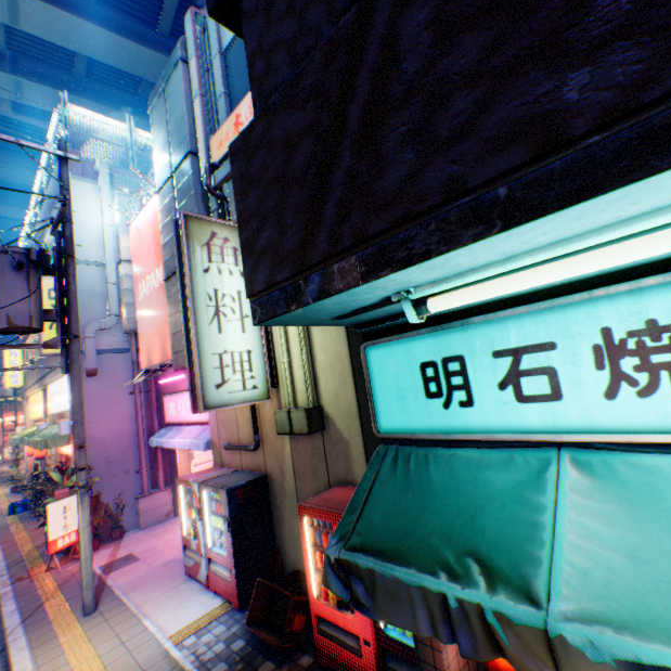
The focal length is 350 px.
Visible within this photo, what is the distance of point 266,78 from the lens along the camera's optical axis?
87.5 inches

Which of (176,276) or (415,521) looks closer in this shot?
(415,521)

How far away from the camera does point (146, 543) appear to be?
32.1ft

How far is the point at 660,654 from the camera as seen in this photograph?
1.14 m

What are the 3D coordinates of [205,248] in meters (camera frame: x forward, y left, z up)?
(6.08, 2.28, 1.52)

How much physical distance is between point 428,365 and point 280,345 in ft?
15.2

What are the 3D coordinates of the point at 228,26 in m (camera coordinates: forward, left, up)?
(2.61, 0.81, 2.34)

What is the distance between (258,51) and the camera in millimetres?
2275

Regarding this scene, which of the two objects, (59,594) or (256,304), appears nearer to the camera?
(256,304)

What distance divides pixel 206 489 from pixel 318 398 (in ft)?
10.3

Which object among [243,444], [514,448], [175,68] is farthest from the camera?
[175,68]

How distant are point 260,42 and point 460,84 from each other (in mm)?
1724

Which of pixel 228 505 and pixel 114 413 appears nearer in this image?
pixel 228 505

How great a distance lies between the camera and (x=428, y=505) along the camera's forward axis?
7.26 feet

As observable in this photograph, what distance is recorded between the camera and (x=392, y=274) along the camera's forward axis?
58.2 inches

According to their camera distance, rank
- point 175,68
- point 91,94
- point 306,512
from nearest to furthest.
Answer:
1. point 306,512
2. point 175,68
3. point 91,94

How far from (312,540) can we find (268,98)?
5.26 metres

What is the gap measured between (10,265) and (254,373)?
16.9 feet

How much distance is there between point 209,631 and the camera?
577cm

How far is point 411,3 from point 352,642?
233 inches

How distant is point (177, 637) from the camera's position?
5727 millimetres

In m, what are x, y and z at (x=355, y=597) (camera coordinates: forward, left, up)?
(2.08, -0.12, -1.57)

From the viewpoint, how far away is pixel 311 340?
612 centimetres
